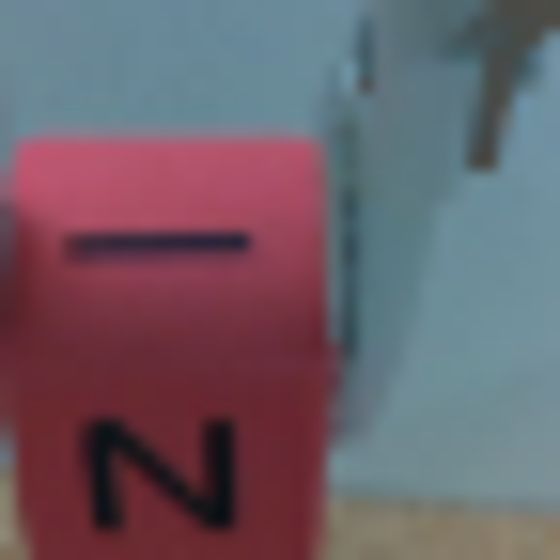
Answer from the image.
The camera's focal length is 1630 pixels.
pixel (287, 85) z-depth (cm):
38.0
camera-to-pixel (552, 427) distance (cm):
44.0
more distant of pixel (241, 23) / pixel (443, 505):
pixel (443, 505)
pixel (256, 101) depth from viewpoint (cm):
38.0
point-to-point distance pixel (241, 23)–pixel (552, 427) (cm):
14.4
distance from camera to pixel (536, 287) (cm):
41.8
